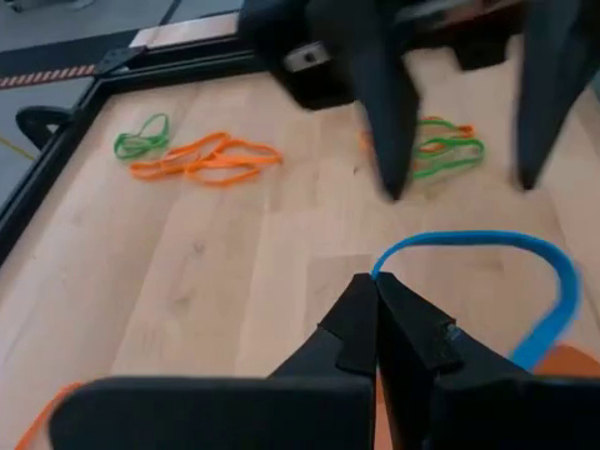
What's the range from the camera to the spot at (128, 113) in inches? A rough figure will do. Roughly 21 in.
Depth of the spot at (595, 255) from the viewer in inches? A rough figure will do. Roughly 10 in.
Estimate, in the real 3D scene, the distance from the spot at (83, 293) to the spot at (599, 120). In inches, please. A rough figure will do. Roughly 18 in.
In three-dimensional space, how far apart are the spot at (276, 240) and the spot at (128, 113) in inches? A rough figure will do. Roughly 12 in.
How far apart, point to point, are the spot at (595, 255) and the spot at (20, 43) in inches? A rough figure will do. Roughly 161 in.
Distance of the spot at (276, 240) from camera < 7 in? No.
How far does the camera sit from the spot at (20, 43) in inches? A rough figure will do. Roughly 130 in.
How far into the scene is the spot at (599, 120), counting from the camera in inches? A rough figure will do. Roughly 13 in.
